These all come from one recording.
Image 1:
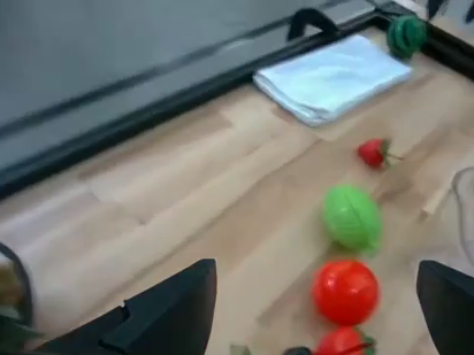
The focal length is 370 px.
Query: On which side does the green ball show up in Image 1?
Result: right
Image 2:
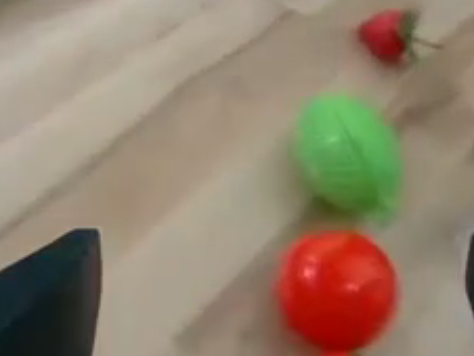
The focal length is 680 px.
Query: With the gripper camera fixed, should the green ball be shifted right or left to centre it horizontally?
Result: left
